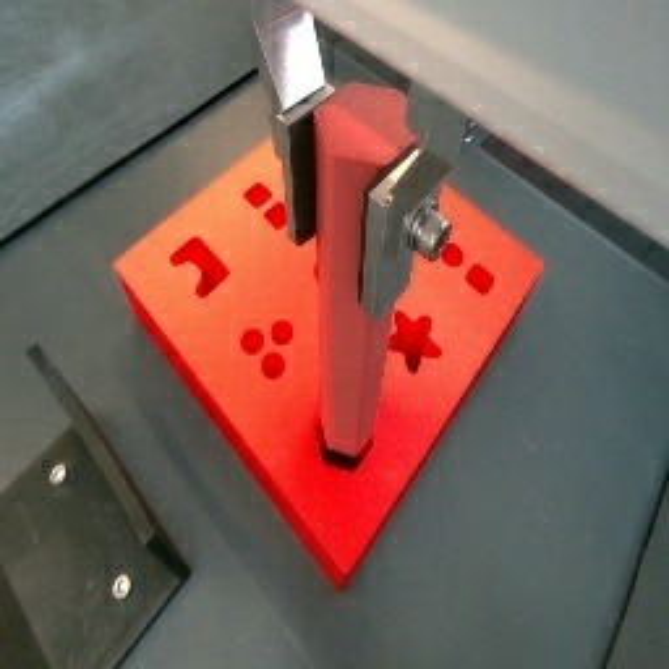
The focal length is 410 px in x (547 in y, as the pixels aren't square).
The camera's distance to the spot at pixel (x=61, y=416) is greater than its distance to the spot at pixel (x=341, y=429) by 77 mm.
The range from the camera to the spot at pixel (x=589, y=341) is 340 mm.
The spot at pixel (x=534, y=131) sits 65 mm from the camera.
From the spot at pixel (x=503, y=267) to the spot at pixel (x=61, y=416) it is 337 mm.
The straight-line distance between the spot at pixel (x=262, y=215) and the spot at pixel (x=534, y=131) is 270 mm.
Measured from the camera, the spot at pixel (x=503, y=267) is 306 mm away.
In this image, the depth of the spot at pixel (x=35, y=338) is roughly 322 mm.
